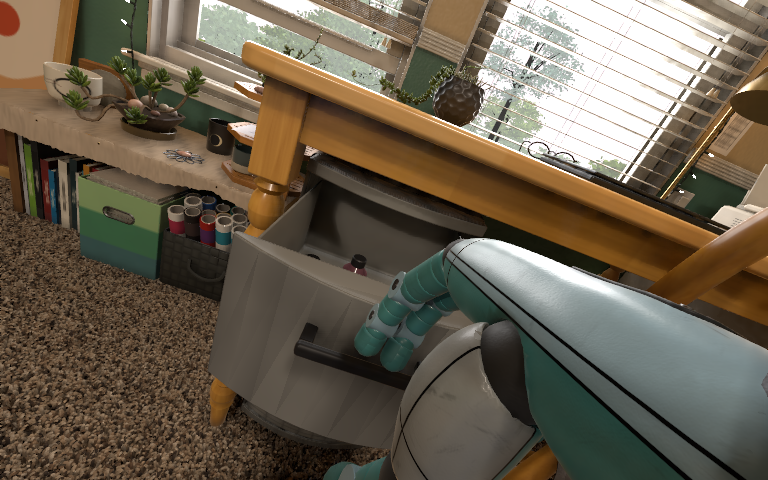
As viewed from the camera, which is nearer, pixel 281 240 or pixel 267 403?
pixel 267 403

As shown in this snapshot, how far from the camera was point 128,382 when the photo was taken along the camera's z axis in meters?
0.699

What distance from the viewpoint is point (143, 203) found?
878 mm

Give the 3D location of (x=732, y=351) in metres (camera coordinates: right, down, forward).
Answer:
(0.059, 0.019, 0.053)

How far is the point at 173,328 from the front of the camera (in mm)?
859

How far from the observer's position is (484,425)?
0.077 m

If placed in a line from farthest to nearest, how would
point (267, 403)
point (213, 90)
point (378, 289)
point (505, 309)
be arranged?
point (213, 90)
point (267, 403)
point (378, 289)
point (505, 309)

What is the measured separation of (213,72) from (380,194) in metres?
1.058

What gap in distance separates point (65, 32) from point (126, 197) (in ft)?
2.238

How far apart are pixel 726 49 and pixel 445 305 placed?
4.872ft

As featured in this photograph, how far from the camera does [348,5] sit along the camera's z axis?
0.992 metres

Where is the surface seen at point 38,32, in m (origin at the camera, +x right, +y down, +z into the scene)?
(-1.158, -0.696, 1.047)

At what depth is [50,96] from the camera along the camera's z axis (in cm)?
96.0

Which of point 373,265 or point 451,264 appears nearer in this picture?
point 451,264

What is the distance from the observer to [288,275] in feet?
0.865

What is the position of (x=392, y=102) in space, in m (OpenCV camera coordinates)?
(0.010, -0.161, 0.366)

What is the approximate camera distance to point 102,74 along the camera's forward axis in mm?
1011

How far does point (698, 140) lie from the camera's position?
1.098 metres

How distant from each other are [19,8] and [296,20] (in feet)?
2.967

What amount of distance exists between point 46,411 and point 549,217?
0.970m

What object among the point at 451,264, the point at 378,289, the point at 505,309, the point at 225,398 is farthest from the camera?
the point at 225,398

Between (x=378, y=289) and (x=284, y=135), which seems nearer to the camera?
(x=378, y=289)

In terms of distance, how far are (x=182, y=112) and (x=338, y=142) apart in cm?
107.2
